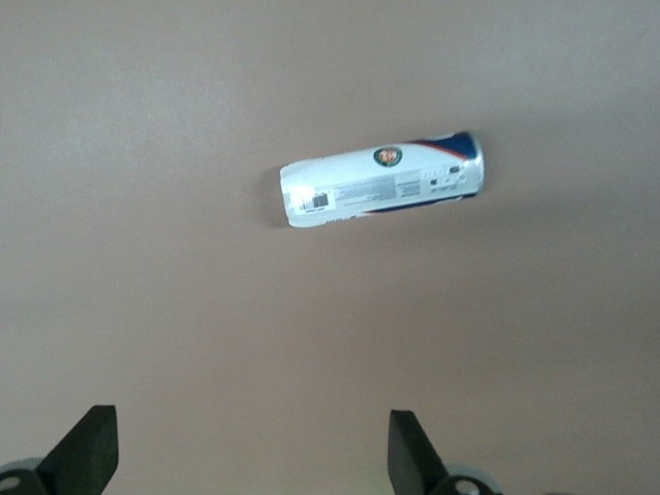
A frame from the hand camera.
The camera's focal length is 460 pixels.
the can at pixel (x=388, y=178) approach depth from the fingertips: 13.2 inches.
